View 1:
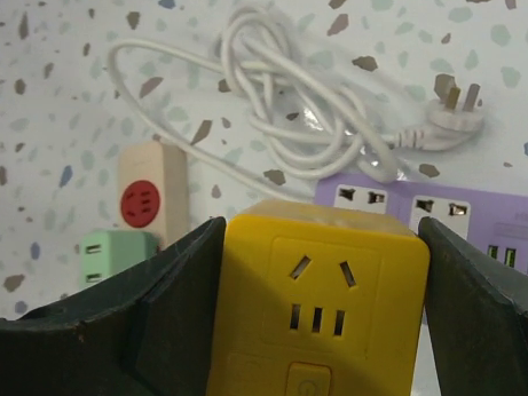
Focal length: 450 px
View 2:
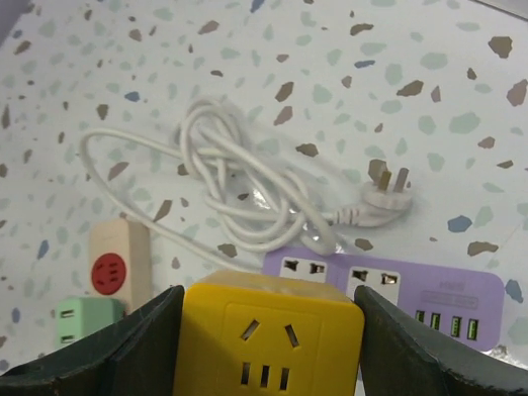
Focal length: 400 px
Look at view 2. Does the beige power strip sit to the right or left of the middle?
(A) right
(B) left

B

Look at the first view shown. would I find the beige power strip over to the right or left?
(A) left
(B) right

A

